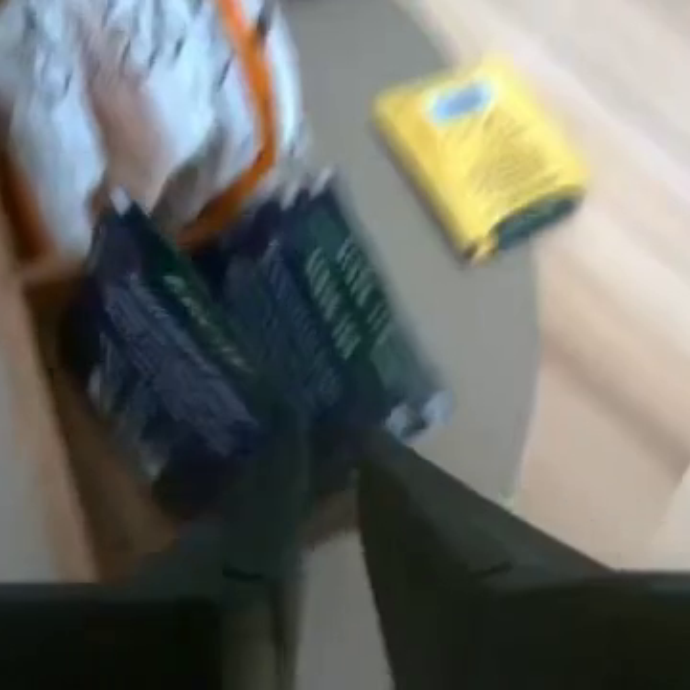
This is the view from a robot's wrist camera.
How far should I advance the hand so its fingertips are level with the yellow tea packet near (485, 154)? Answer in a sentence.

Along the tool axis, the yellow tea packet near (485, 154) sits beyond the tool tip by 15.8 centimeters.

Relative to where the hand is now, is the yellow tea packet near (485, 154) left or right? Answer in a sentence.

In this image, the yellow tea packet near (485, 154) sits on the gripper's right.

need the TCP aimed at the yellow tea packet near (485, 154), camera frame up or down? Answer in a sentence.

The gripper, to aim squarely at the yellow tea packet near (485, 154), must move in the image up.

